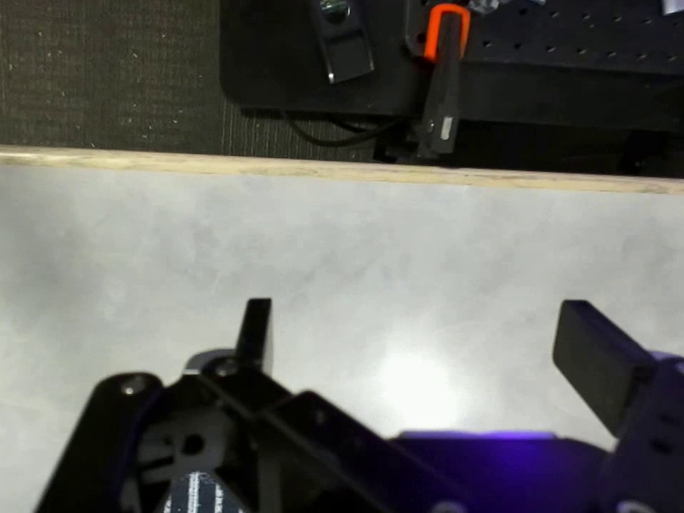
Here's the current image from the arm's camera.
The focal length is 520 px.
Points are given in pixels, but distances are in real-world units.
- line length the point at (168, 99) to the point at (73, 31): 23.7 cm.
- measured distance the point at (80, 81) to the point at (447, 482): 127.4 cm.
- point-to-point distance the point at (162, 204)–the point at (3, 129): 98.5 cm.
